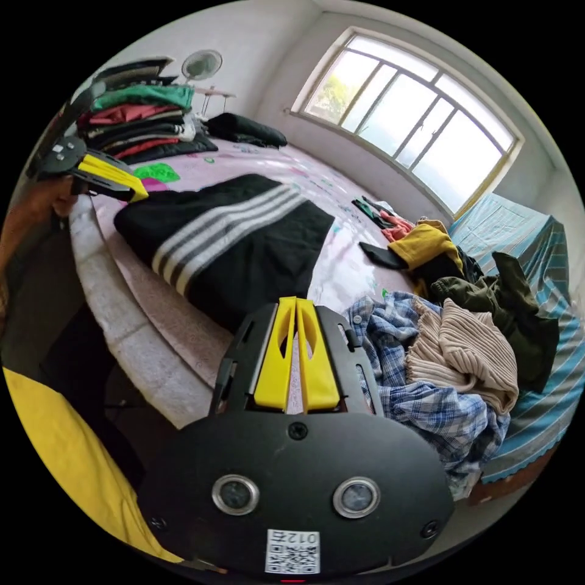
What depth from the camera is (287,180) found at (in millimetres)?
732

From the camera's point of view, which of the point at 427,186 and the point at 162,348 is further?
the point at 427,186

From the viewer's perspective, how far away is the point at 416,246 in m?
0.651

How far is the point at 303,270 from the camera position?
0.973 ft

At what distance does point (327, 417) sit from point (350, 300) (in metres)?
0.376

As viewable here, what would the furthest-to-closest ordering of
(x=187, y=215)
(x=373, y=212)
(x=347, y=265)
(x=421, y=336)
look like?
(x=373, y=212)
(x=347, y=265)
(x=421, y=336)
(x=187, y=215)

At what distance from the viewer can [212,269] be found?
8.40 inches

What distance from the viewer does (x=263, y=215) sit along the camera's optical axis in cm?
31.2

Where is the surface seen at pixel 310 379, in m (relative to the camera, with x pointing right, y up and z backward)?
(0.008, -0.034, -0.066)

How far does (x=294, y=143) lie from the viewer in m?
1.970

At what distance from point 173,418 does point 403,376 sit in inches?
14.34

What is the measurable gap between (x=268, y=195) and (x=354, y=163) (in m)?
2.382

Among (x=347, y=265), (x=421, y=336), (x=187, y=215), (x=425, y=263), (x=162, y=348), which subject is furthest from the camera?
(x=425, y=263)

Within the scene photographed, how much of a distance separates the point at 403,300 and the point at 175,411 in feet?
1.795

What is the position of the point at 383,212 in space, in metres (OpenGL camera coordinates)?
(0.741, 0.695, -1.176)

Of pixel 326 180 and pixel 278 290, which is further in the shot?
pixel 326 180

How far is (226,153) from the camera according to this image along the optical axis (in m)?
0.682

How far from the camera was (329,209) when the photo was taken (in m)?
0.710

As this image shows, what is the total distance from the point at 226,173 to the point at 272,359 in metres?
0.706

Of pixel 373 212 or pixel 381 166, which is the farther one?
pixel 381 166

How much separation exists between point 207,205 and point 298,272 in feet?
0.688

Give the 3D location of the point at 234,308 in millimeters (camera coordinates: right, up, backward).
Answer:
(-72, -13, -206)

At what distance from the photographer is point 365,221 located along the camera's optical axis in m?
0.883
